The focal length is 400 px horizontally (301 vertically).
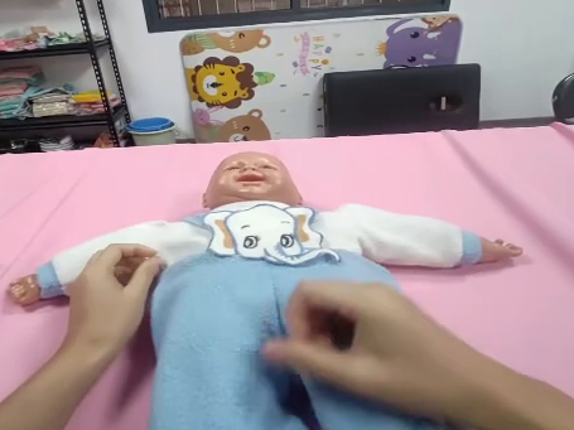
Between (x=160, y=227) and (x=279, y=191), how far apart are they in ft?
0.451

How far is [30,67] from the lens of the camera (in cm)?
191.2

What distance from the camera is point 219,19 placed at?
1944 millimetres

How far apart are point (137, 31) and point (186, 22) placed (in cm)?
27.7

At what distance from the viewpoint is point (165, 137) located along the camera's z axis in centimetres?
222.2

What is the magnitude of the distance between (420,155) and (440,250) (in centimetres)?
36.3

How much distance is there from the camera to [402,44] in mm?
2285

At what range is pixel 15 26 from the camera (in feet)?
5.643

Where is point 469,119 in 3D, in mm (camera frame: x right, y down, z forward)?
(1133, -813, 2654)

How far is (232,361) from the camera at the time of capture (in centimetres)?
27.3

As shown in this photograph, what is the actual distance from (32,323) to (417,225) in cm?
39.4

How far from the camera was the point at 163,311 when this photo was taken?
0.334 meters

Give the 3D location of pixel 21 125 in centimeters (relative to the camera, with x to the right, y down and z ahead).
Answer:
(-155.7, -66.7, 206.7)

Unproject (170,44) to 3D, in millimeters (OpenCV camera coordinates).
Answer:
(-610, -1202, 1897)

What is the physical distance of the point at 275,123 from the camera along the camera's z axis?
7.704ft

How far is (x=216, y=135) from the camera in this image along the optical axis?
7.542ft
